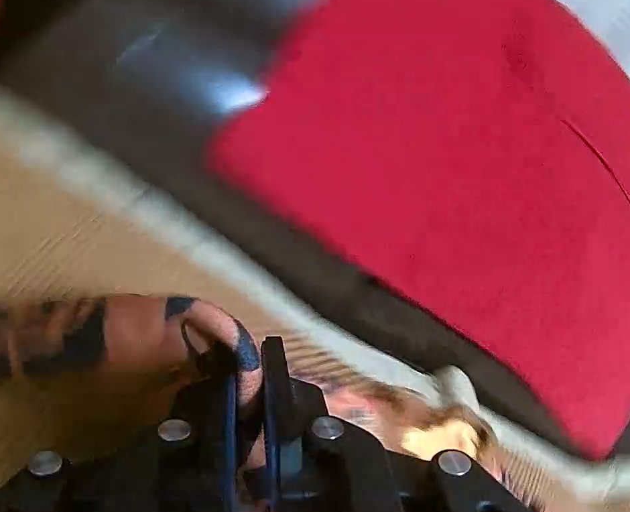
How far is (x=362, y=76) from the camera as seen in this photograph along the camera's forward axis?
1.395 ft

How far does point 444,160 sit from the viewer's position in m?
0.459

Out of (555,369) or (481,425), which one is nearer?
(481,425)

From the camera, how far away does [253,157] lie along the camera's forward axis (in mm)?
422

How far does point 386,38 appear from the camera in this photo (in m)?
0.422

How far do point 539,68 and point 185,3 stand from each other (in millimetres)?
471

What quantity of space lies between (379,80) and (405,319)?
28.3 cm

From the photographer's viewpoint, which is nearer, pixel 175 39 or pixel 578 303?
pixel 175 39

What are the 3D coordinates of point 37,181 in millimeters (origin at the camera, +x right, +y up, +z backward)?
(-233, 63, -286)

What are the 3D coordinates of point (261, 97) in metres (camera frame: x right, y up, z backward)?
(-0.054, 0.168, -0.411)

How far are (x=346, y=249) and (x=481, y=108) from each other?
24.6 centimetres

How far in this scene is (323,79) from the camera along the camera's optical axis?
16.50 inches

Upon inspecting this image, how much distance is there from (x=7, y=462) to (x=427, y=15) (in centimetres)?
57.0

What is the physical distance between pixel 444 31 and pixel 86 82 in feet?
1.394

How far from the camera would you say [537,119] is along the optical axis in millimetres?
480

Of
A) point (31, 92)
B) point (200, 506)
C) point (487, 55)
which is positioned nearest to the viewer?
point (200, 506)

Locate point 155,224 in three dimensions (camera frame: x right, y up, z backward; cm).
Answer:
(-14.5, 2.9, -35.5)

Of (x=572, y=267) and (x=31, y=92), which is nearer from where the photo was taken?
(x=31, y=92)

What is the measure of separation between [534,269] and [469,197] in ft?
0.493

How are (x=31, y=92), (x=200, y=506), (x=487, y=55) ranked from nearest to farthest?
(x=200, y=506)
(x=31, y=92)
(x=487, y=55)

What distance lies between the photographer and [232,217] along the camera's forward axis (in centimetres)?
43.5

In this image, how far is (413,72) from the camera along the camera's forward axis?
0.434 meters

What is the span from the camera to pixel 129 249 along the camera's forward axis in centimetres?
30.7
